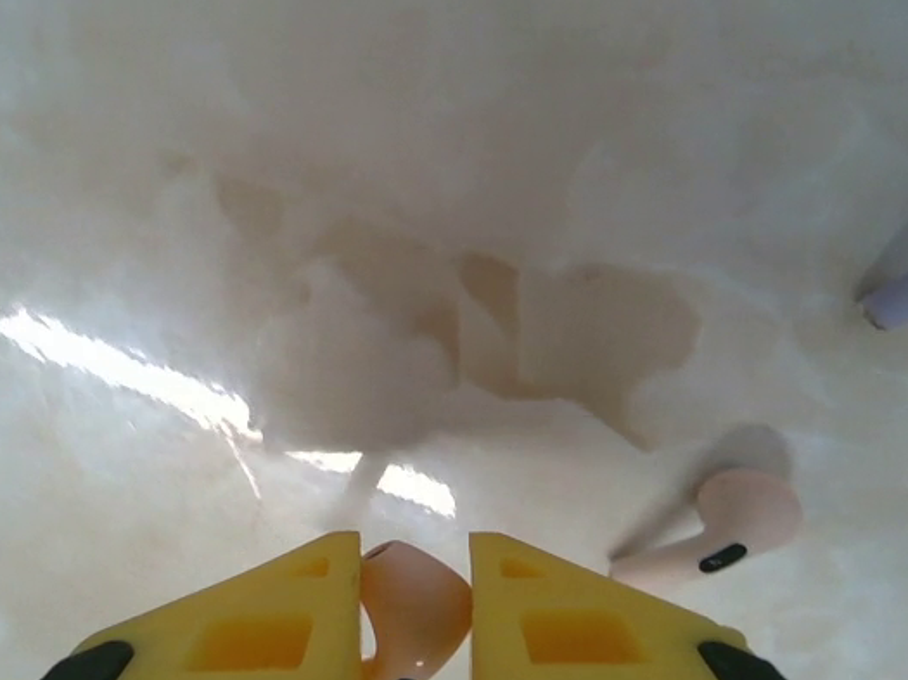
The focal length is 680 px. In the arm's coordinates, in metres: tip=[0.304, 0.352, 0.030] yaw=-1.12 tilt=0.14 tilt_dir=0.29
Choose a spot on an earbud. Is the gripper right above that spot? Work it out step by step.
Earbud: at (415, 599)
Going straight down, the gripper lands at: (418, 568)
Gap right in the image: about 0.000 m
Gap up in the image: about -0.001 m
Image right, in the arm's axes = (cos(yaw), sin(yaw)) = (cos(-1.12), sin(-1.12)) = (0.436, -0.900)
Image up, in the arm's axes = (-sin(yaw), cos(yaw)) = (0.900, 0.436)
Move = gap right * image right + gap up * image up = 0.000 * (0.436, -0.900) + (-0.001) * (0.900, 0.436) = (-0.001, 0.000) m
Target = tip + move = (0.304, 0.352) + (-0.001, 0.000) = (0.303, 0.352) m
Length of the move = sqrt((-0.001)^2 + 0.000^2) = 0.001 m
Lined up (within 0.02 m)? 0.001 < 0.02, so yes
